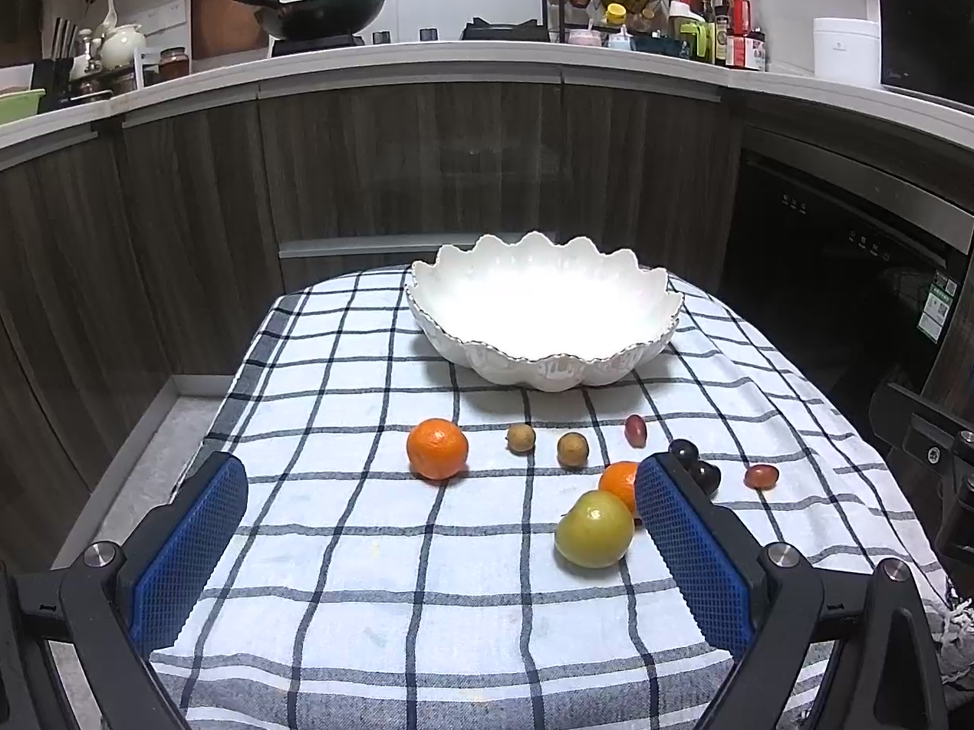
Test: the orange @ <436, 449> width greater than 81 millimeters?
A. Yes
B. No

B.

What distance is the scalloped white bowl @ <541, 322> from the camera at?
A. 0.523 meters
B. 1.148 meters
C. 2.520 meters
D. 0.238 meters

A.

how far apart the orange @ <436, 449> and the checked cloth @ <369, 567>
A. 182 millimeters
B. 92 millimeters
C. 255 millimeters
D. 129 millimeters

B.

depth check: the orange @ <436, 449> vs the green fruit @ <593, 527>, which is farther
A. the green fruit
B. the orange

B.

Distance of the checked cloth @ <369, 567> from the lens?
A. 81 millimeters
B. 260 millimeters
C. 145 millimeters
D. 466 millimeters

B.

